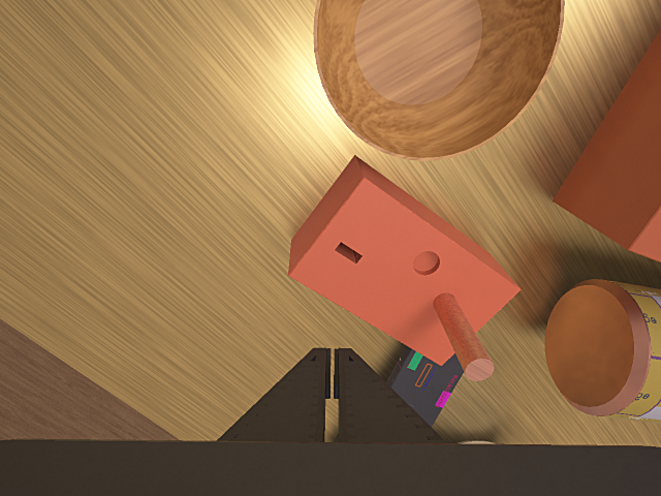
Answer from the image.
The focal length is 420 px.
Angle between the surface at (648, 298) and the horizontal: 83 degrees
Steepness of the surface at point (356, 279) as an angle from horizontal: 0 degrees
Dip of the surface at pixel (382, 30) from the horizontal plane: 0 degrees
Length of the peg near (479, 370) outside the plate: 4.9 cm
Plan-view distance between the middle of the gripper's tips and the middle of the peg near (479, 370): 7.2 cm
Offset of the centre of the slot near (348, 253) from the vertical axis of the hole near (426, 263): 3.8 cm
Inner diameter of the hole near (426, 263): 1.3 cm
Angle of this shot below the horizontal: 64 degrees
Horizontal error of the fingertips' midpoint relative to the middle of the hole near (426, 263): 5.2 cm
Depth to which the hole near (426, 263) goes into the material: 0.4 cm
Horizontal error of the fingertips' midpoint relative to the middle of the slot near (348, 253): 1.6 cm
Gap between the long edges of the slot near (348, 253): 0.5 cm
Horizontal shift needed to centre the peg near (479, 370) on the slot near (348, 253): 5.7 cm
